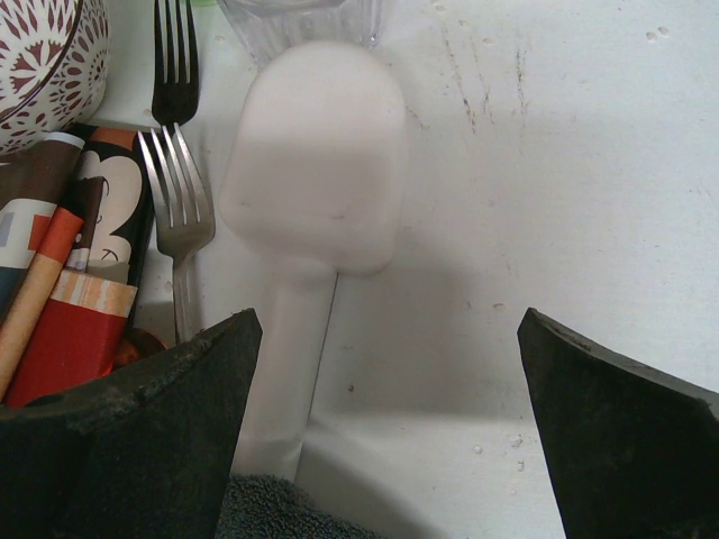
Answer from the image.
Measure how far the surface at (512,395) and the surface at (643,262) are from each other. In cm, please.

about 7.5 cm

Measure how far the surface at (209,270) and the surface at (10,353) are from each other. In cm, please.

about 7.9 cm

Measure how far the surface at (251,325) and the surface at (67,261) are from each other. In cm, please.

about 10.5 cm

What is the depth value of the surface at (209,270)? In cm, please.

about 19.3 cm

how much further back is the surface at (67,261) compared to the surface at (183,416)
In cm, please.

about 9.5 cm

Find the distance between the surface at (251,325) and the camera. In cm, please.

about 13.6 cm

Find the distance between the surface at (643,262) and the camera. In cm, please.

about 17.4 cm

